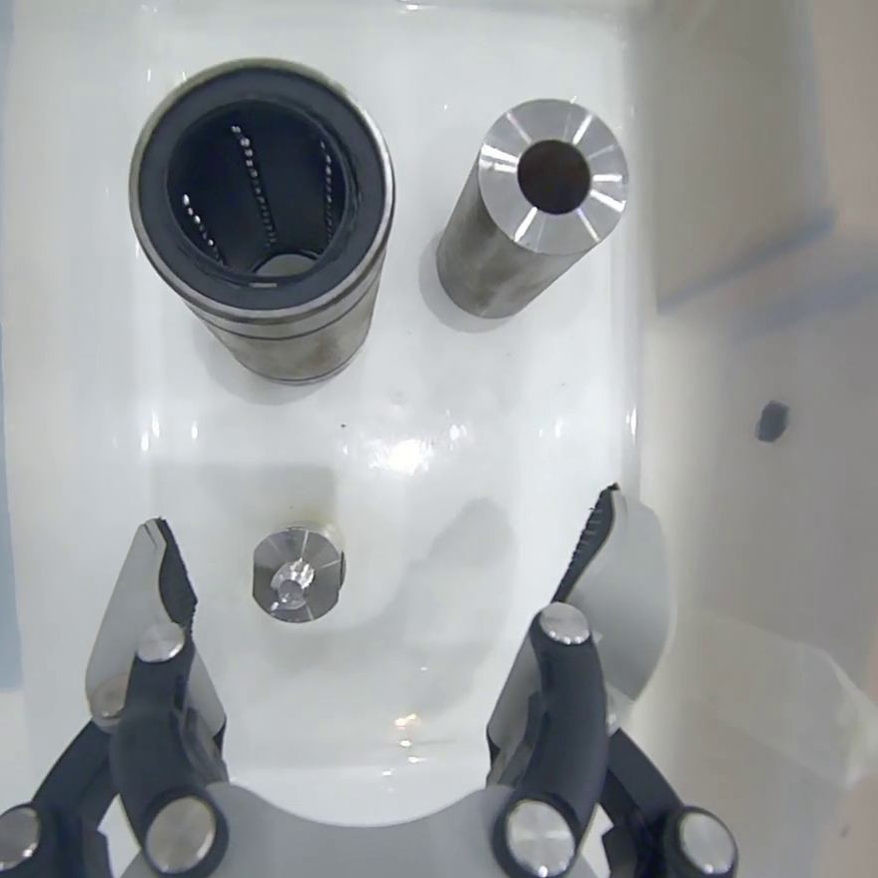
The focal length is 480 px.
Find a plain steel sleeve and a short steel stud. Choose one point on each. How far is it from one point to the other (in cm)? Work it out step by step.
Plain steel sleeve: pixel (527, 213), depth ~ 11.2 cm
Short steel stud: pixel (295, 587), depth ~ 11.9 cm
Gap across the image ~ 10.7 cm
Depth gap = 11.9 - 11.2 = 0.7 cm
Total distance = sqrt(gap across the image**2 + depth gap**2) = sqrt(10.7**2 + 0.7**2) = 10.7 cm
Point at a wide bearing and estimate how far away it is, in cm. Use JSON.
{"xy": [264, 219], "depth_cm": 13.1}
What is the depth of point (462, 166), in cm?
16.0
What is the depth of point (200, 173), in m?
0.10
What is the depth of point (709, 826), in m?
0.07
